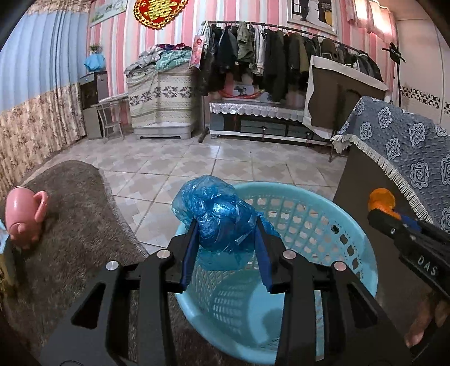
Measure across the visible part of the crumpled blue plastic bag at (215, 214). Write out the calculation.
Physical span ≈ 7.4 cm
Edges: (196, 178), (243, 266)
Span in the image = √((243 - 196)² + (266 - 178)²) = 100 px
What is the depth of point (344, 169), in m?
0.677
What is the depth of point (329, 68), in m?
1.141
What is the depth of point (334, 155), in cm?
168.7
